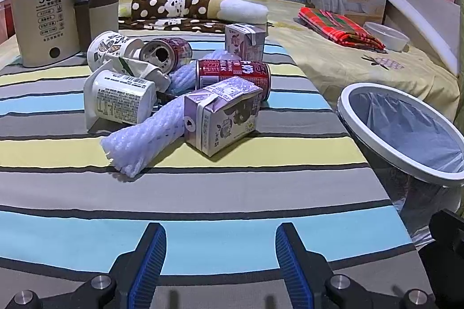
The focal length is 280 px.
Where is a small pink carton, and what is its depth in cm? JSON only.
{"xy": [220, 113], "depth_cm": 22.8}
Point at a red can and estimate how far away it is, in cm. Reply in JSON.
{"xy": [212, 71], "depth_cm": 29.6}
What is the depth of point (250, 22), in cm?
80.0
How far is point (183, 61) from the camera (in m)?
0.346
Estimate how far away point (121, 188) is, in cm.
21.4
